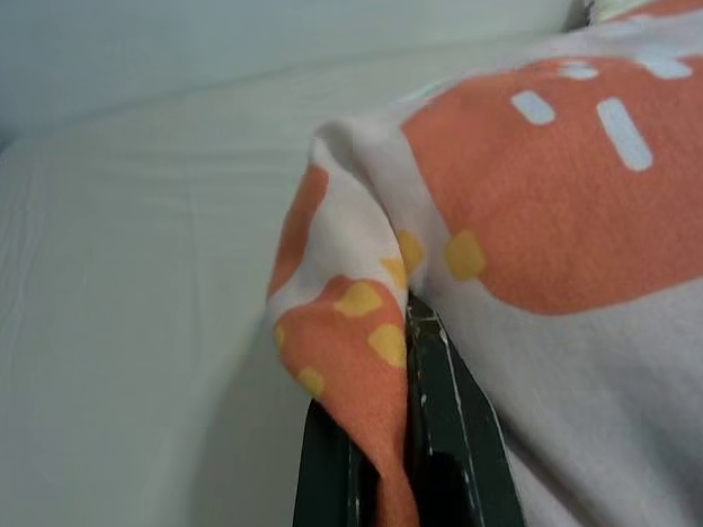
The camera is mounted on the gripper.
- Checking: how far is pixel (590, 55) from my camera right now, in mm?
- about 135 millimeters
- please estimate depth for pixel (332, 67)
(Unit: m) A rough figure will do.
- about 0.88 meters
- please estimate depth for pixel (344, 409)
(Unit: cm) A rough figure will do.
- about 7 centimeters
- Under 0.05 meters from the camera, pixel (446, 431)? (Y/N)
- N
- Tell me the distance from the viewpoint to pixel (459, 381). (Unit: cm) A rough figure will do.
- about 7 centimeters
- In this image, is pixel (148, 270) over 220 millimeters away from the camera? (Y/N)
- Y
